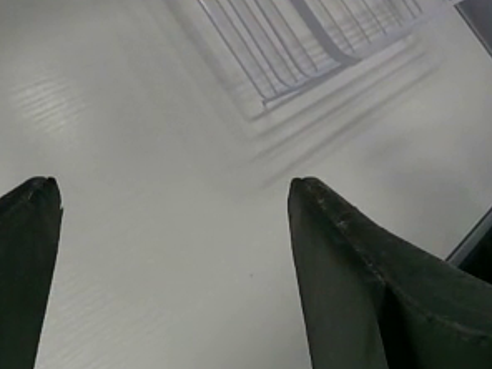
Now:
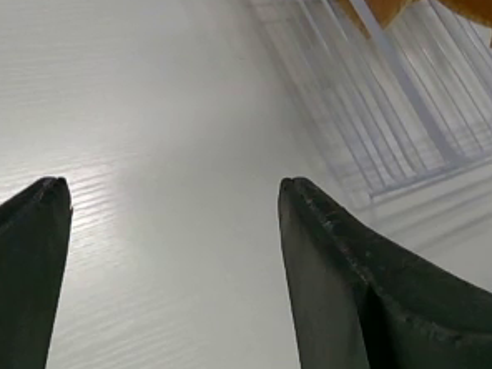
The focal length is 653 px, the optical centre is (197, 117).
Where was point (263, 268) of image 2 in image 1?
[158, 194]
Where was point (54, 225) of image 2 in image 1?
on the gripper
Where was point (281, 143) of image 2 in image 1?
[163, 59]
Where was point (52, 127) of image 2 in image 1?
out of view
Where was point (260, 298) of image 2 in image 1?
[157, 225]
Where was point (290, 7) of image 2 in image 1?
out of view
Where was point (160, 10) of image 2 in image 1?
out of view
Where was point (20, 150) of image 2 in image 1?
out of view
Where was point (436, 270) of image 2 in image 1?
on the gripper
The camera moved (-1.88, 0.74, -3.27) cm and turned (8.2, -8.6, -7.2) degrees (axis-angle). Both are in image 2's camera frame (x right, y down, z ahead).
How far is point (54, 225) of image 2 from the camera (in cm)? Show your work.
In image 1: it moves with the camera, so can't triangulate
Depth by eye ≈ 13.4 cm
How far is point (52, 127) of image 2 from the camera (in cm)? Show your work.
In image 1: out of view, so can't triangulate
Depth by eye ≈ 44.6 cm
